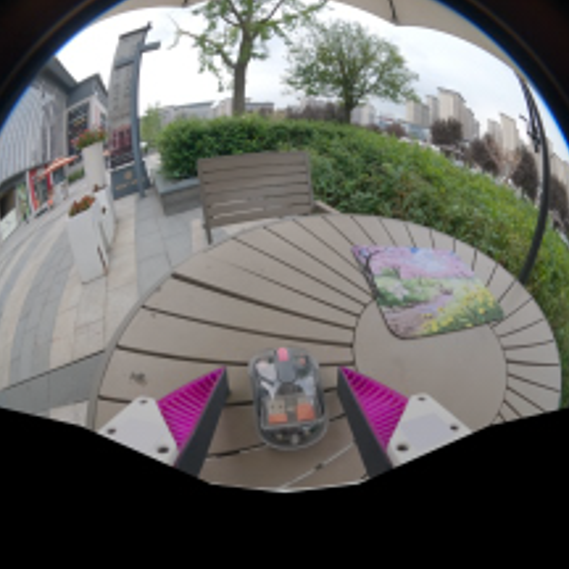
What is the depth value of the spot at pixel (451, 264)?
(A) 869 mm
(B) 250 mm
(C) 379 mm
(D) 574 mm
C
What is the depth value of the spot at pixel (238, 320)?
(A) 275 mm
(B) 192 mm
A
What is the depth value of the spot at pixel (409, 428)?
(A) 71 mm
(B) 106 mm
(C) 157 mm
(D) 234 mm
A
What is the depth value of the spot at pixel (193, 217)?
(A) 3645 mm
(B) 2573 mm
B
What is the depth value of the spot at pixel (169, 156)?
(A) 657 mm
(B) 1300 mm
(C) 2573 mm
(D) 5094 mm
C
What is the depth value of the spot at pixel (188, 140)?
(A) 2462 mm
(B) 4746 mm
A
